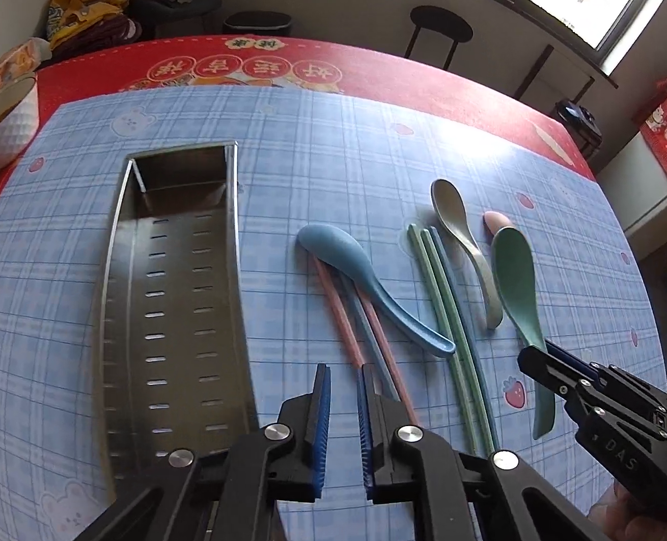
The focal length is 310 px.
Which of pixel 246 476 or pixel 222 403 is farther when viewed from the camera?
pixel 222 403

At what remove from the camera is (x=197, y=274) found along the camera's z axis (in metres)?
0.213

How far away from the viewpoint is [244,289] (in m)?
0.217

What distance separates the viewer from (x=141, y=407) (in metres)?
0.162

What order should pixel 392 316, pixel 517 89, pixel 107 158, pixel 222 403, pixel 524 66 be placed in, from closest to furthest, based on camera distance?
pixel 222 403 → pixel 392 316 → pixel 107 158 → pixel 524 66 → pixel 517 89

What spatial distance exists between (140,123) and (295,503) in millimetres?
389

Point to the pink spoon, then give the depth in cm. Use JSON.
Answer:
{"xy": [495, 219], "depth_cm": 29.2}

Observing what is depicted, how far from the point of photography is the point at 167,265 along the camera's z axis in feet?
0.693

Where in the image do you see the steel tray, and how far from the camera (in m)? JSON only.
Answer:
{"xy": [170, 310], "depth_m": 0.196}

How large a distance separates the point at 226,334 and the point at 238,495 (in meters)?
0.153

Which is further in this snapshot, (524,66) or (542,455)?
(524,66)

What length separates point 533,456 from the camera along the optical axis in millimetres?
192

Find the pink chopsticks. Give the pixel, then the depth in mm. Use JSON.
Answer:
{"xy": [344, 321], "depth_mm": 215}

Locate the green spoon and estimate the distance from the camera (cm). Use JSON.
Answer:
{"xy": [517, 280], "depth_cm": 17.9}

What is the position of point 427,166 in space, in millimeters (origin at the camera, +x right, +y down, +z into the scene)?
(103, -117, 324)

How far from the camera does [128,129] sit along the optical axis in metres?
0.272

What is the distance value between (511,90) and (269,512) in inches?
66.27

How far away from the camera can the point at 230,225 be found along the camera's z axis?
19.1 centimetres

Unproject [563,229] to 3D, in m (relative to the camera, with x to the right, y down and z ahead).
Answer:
(0.312, -0.062, 0.341)

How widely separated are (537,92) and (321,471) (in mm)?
1729

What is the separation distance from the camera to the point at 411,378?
21.0 cm
